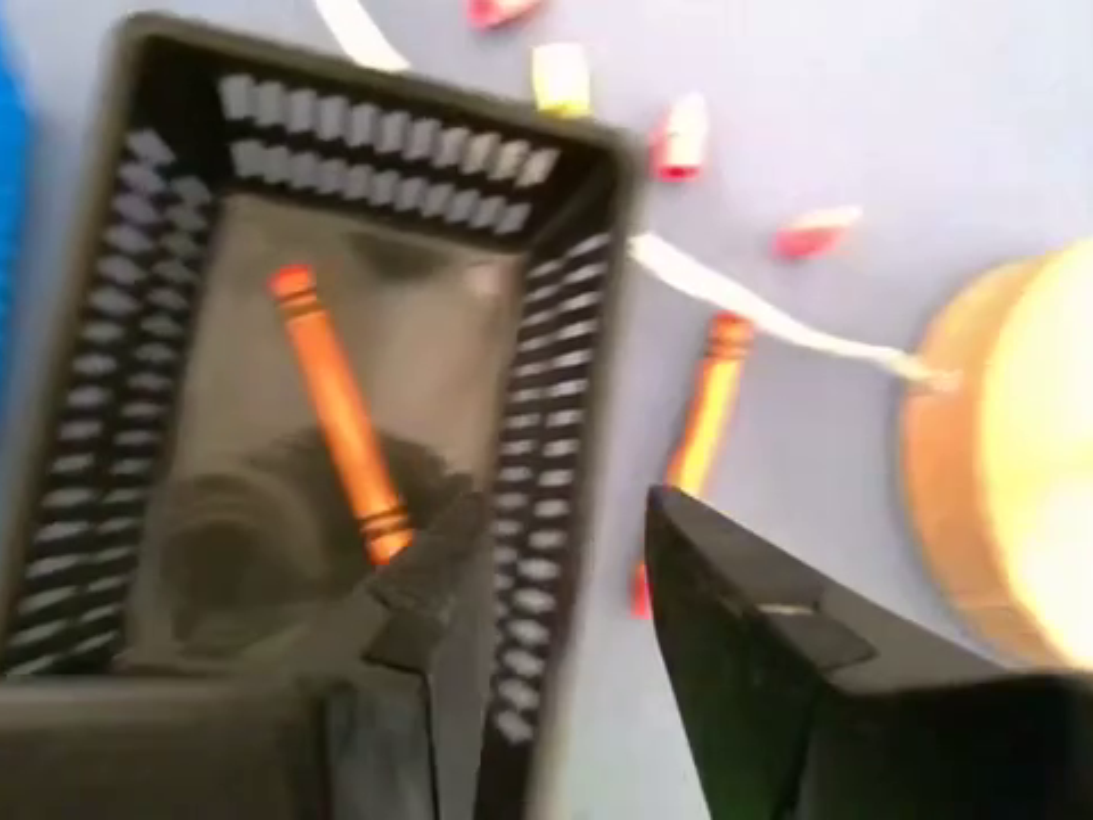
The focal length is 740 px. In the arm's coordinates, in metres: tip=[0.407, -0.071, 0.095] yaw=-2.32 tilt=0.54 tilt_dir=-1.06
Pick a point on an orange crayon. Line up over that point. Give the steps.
Orange crayon: pixel (374, 499)
Spot straight below the gripper: (468, 527)
Offset right in the picture ≈ -0.027 m
Offset up in the picture ≈ 0.007 m
Picture right, in the arm's axes = (cos(yaw), sin(yaw)) = (cos(-2.32), sin(-2.32)) = (-0.681, -0.732)
Picture up, in the arm's axes = (-sin(yaw), cos(yaw)) = (0.732, -0.681)
Move = offset right × picture right + offset up × picture up = -0.027 × (-0.681, -0.732) + 0.007 × (0.732, -0.681) = (0.024, 0.015) m
Goal = tip + move = (0.407, -0.071) + (0.024, 0.015) = (0.431, -0.056) m
Distance to move = √(0.024² + 0.015²) = 0.028 m
Already lined up (within 0.02 m)? 0.028 ≥ 0.02, so no
